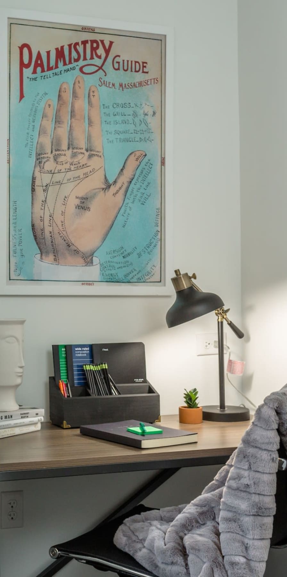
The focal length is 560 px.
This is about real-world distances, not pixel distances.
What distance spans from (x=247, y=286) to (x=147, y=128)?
0.69 meters

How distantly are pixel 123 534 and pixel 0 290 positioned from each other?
94 cm

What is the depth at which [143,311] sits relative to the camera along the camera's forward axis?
2.03 metres

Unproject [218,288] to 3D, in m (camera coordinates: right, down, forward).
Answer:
(0.29, 0.00, 2.12)

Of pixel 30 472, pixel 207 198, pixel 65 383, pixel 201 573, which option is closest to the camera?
pixel 201 573

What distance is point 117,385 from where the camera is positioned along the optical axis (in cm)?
185

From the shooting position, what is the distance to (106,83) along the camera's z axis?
2.02 meters

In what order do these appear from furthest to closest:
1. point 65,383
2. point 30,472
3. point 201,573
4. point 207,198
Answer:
point 207,198 → point 65,383 → point 30,472 → point 201,573

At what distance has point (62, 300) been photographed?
1.95 metres

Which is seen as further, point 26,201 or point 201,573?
point 26,201

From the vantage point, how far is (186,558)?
1.09m

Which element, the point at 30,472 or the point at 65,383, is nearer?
the point at 30,472

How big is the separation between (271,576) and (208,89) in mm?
1750

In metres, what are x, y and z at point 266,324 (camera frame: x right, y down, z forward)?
(0.43, 0.13, 1.95)

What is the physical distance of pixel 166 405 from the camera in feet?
6.68

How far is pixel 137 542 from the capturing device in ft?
3.99

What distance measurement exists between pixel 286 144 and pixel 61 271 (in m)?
0.87

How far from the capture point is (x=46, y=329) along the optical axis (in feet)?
6.34

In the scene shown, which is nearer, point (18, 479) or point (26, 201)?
point (18, 479)

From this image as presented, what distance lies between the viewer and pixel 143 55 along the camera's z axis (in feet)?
6.75

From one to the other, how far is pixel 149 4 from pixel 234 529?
1.84 meters

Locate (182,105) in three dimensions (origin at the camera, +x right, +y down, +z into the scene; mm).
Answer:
(148, -691, 2107)

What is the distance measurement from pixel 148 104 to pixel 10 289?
2.77 feet
